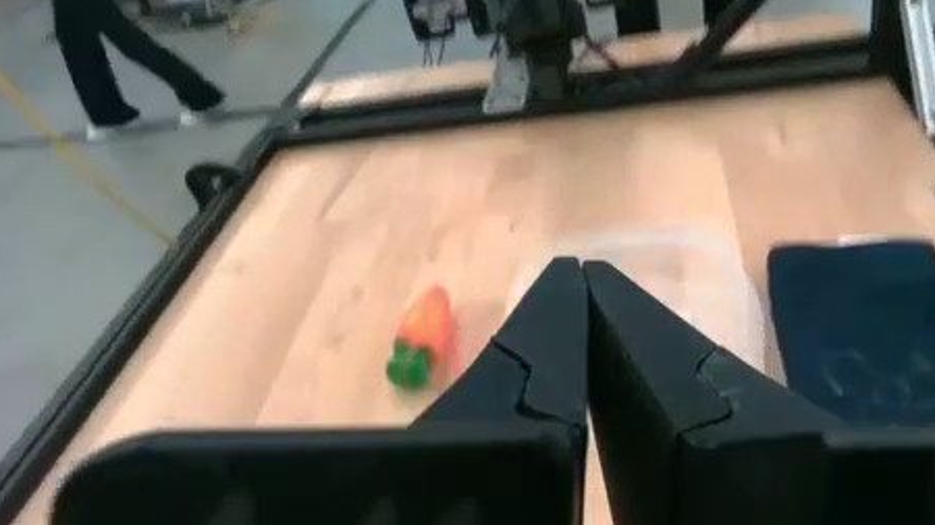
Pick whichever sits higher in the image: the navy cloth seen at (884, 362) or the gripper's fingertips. The gripper's fingertips
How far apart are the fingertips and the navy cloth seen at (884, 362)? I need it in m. Approx. 0.398 m
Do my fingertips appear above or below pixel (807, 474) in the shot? Above
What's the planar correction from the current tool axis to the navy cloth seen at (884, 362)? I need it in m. Right: 0.217 m, down: 0.202 m
